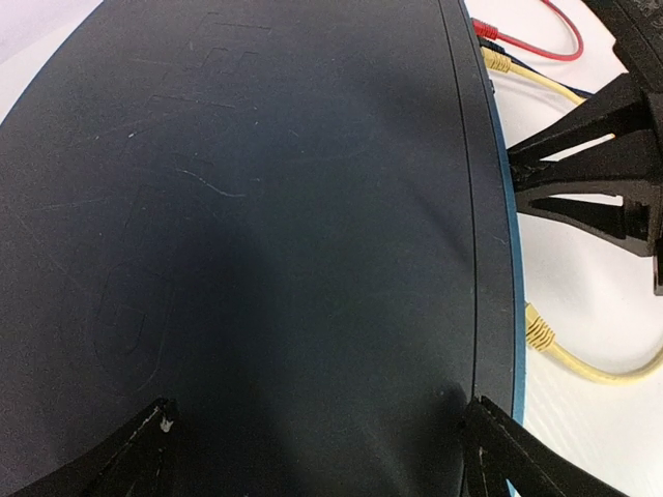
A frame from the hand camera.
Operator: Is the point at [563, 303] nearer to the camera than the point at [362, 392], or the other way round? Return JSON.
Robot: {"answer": "point at [362, 392]"}
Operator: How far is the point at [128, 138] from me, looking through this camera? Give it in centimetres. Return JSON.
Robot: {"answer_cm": 14.0}
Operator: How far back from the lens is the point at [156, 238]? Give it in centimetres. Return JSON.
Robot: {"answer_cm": 12.0}
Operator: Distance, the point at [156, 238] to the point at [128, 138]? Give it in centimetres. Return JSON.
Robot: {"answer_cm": 5.7}
